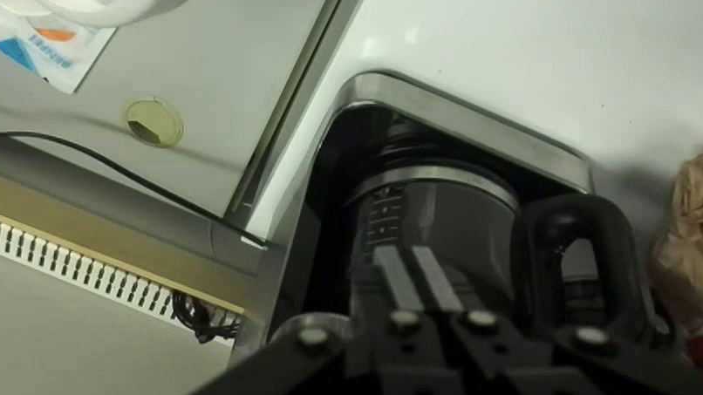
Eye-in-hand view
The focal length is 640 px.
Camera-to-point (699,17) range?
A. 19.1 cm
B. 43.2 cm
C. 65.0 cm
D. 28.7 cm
B
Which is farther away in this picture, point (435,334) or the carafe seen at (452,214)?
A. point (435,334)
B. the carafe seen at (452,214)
B
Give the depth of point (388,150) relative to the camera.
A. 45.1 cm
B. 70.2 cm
A
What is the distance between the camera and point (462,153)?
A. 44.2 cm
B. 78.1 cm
A
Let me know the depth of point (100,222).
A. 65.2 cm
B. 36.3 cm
A
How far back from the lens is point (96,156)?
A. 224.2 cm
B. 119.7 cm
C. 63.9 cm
C
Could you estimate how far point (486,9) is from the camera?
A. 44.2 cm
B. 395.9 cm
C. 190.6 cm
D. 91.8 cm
A
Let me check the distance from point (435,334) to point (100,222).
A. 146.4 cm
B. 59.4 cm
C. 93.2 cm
B
